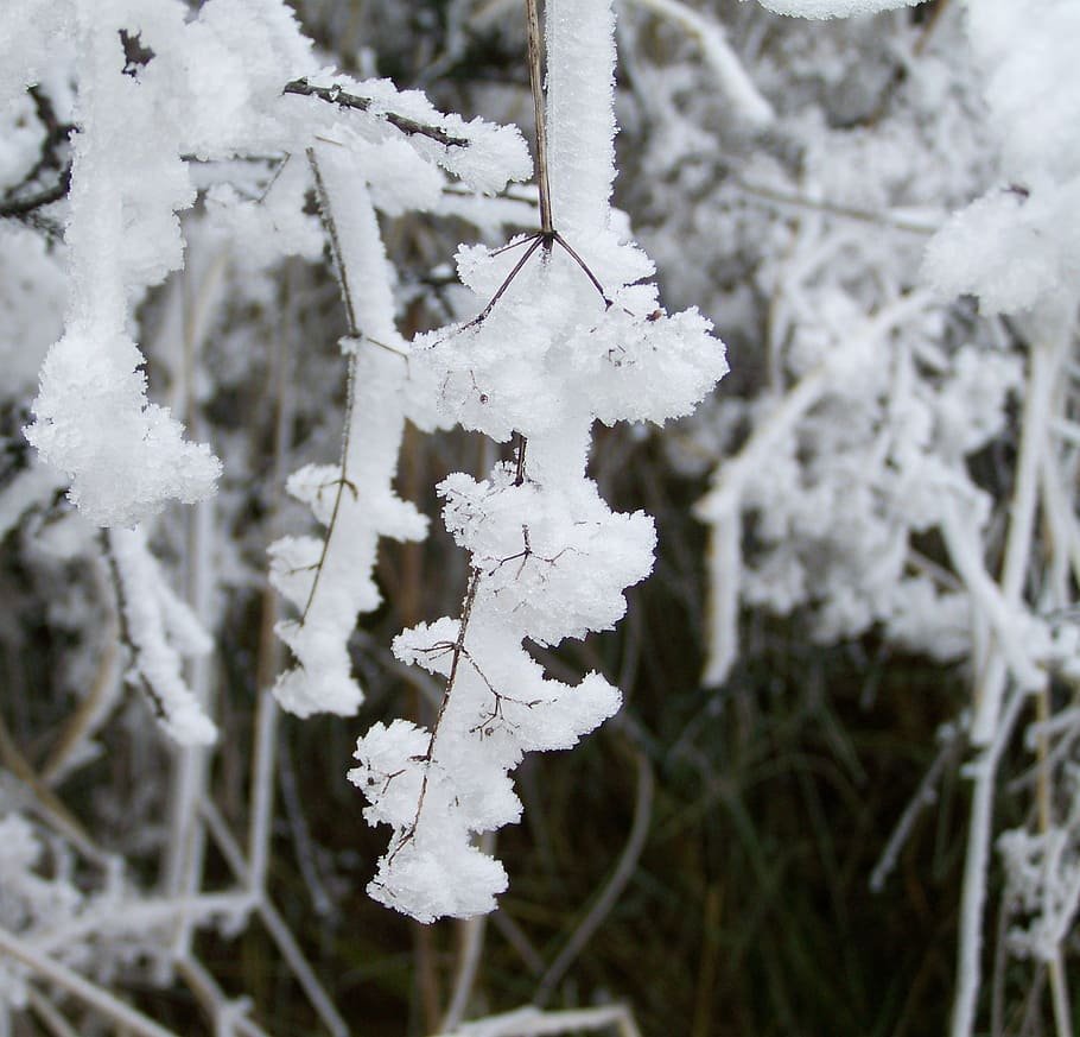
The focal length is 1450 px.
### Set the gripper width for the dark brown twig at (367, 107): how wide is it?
0.2 centimeters

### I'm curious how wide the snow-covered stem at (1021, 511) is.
0.7 centimeters

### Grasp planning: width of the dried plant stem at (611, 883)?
0.6 centimeters

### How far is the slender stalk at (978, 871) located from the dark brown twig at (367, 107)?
26.9 centimeters

